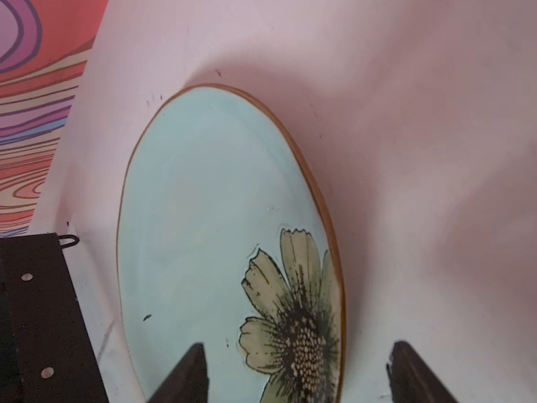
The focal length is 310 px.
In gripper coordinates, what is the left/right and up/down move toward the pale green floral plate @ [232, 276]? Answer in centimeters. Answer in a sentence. Shift 3.3cm left and 4.0cm down.
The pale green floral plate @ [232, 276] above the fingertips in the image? Yes.
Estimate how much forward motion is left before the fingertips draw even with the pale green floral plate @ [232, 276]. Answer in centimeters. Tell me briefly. Close to 7.7cm.
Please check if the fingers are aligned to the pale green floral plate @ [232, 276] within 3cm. no
